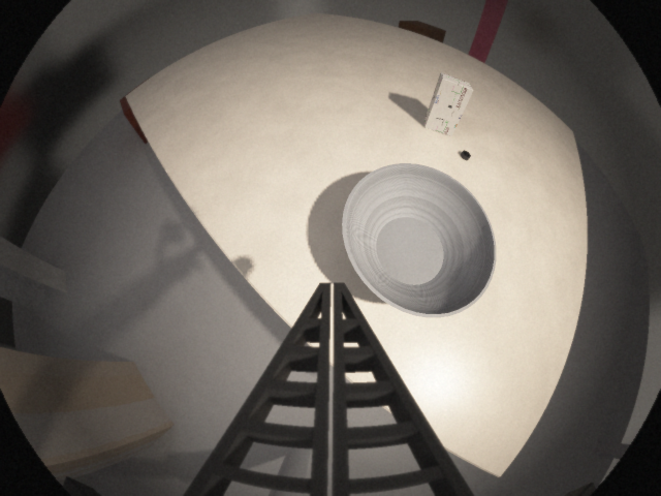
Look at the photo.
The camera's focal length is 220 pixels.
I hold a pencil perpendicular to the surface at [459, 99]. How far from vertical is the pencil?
90 degrees
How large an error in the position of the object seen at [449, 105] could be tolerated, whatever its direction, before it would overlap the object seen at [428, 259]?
13.2 cm
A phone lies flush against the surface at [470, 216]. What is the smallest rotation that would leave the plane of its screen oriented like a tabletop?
58 degrees
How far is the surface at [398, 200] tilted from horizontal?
50 degrees
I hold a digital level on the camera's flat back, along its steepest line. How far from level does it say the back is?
22 degrees
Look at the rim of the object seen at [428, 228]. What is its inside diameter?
12.8 cm
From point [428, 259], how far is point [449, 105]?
21.0 cm
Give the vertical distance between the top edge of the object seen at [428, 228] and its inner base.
4.2 cm
